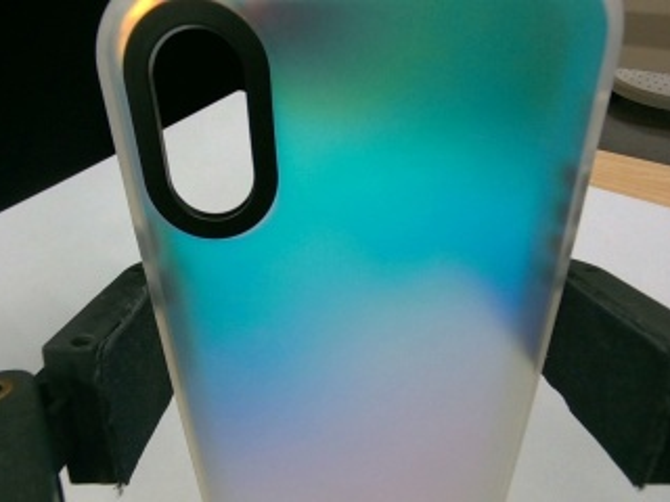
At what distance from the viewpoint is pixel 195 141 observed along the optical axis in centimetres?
47.9

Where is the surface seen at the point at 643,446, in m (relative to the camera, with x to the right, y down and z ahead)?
(0.046, 0.030, 0.070)

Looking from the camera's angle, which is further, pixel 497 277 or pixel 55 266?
pixel 55 266

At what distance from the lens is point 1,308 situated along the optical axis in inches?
12.19

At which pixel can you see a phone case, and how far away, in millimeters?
(359, 260), 66 millimeters

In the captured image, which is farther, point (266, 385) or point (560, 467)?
point (560, 467)

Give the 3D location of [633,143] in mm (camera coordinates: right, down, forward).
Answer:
(962, -348, 1491)

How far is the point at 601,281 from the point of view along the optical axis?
80 millimetres

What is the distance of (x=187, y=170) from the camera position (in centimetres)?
43.6

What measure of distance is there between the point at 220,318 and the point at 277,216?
0.020 meters

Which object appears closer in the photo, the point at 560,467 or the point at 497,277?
the point at 497,277

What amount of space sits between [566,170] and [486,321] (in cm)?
2.5

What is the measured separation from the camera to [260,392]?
3.01 inches

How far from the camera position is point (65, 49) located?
3.131 ft

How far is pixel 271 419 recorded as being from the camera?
79 mm

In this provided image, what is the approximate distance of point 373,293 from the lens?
0.069 m

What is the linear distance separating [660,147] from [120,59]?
1783 millimetres
